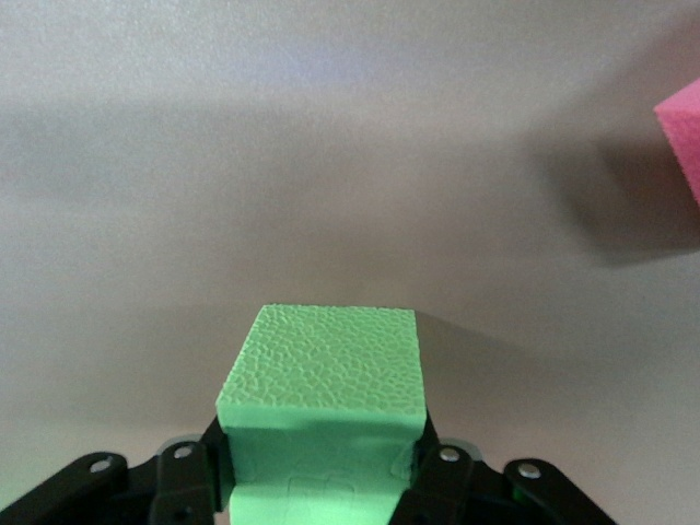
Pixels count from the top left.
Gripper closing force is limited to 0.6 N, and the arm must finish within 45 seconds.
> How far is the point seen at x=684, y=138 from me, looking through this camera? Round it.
The z-distance from the camera to the point seen at x=684, y=138 is 13 cm.
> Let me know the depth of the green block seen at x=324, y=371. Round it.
The camera depth at the green block seen at x=324, y=371 is 13 cm.
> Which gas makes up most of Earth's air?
Nitrogen
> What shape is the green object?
It is a block shaped like a cube.
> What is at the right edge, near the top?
Part of a pink block.
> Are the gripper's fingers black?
Yes, they're black.
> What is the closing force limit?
0.6 N
